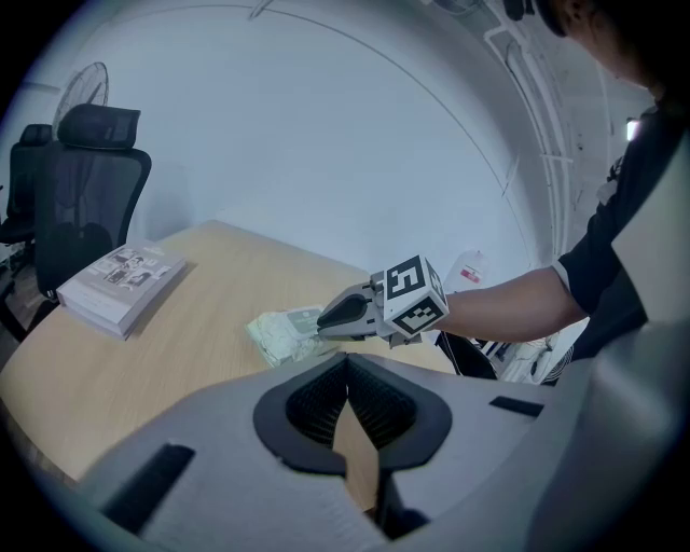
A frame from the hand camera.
how far away is the point at (453, 234) from the camera in this shot
A rough figure will do. Answer: About 127 centimetres.
How far away does the point at (464, 195) sit from the point where this was shot? A rough figure will do. Answer: About 114 centimetres.
Tell me the distance between the camera and the point at (378, 164). A rough figure will do. Answer: About 87 centimetres.
Tell me the distance from the viewpoint to the point at (248, 149). A rough figure will do. Answer: About 64 centimetres.
Tell me which of the point at (216, 346) and the point at (438, 177) sits nearer to the lens. Answer: The point at (216, 346).
What depth would a depth sensor at the camera report for the point at (345, 235)? A rough figure will do. Answer: About 100 centimetres.
